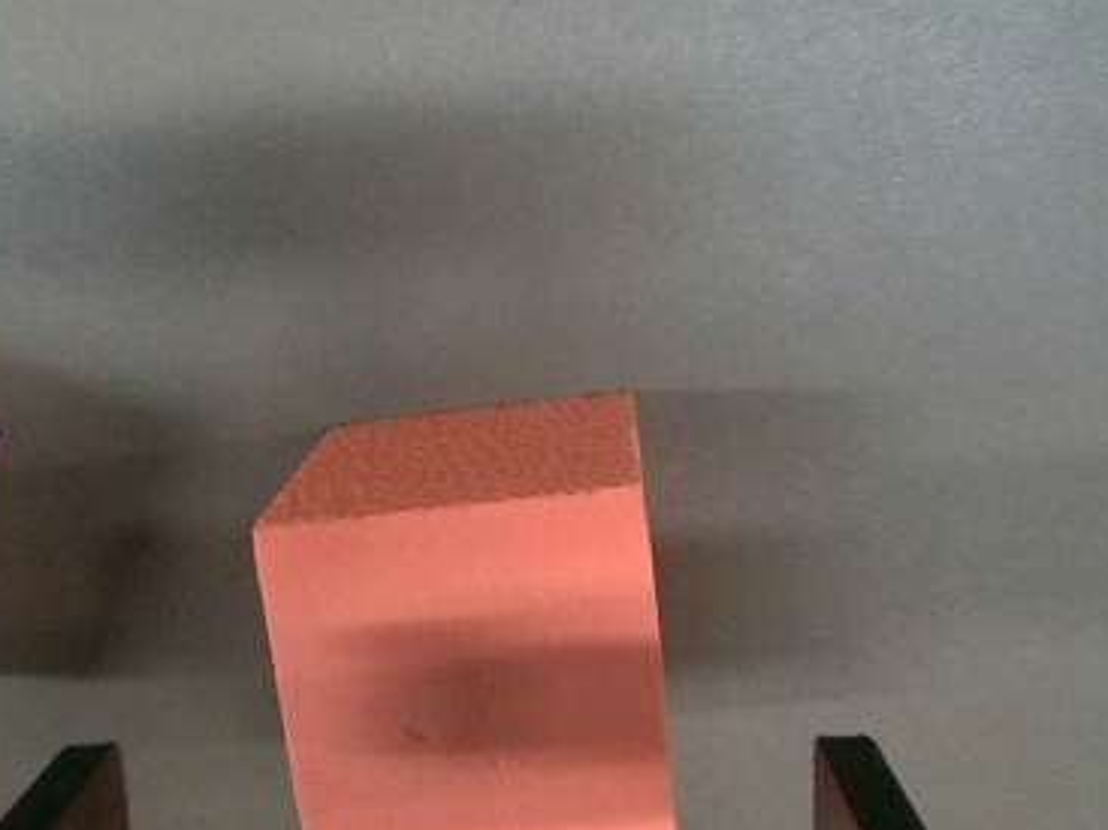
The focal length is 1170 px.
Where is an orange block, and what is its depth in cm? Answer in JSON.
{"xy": [454, 565], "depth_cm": 17.5}
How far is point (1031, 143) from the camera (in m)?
0.22
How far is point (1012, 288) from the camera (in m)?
0.22
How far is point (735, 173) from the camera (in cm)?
22.0
